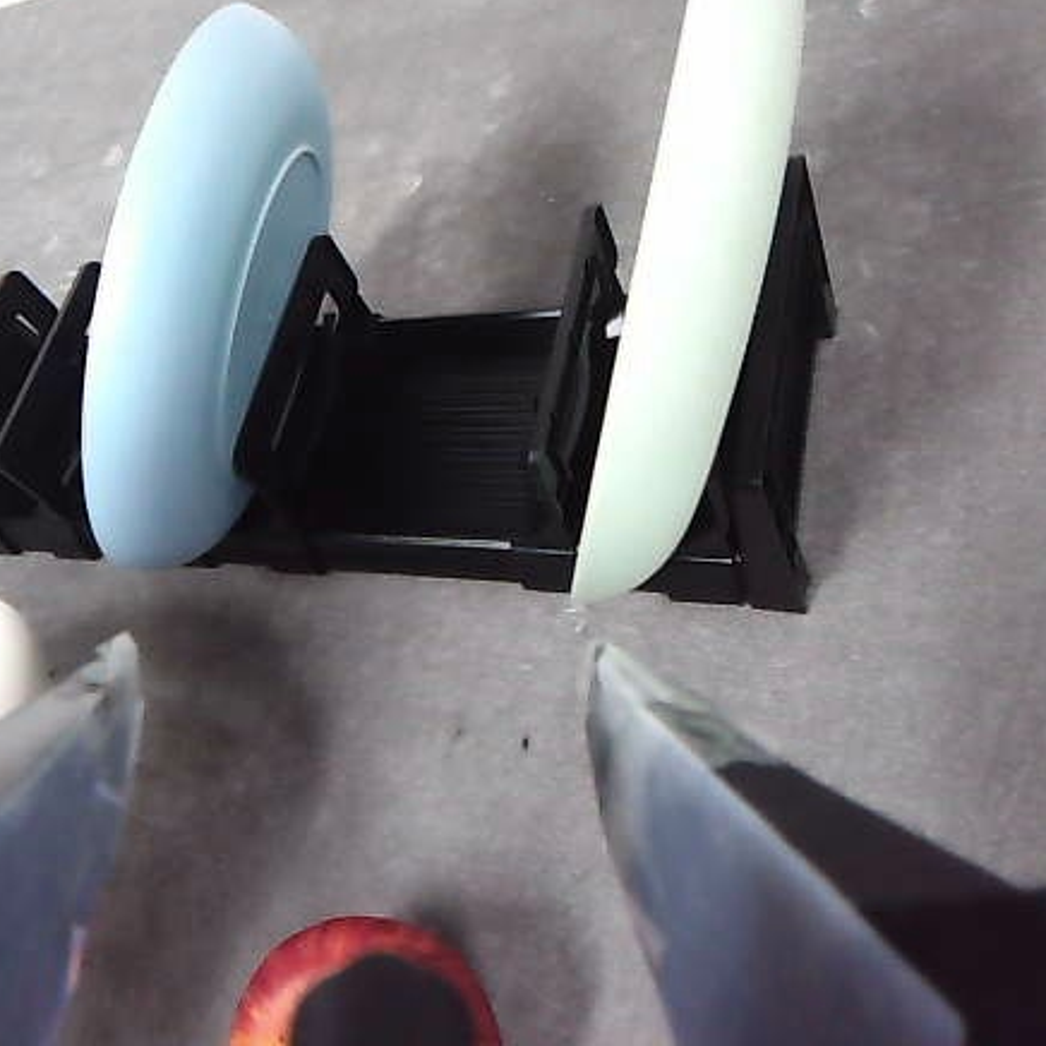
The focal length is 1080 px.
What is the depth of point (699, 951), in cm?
10.1
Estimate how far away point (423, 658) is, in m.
0.390
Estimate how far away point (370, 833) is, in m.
0.364
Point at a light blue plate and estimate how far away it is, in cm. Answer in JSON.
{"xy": [226, 188], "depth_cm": 30.7}
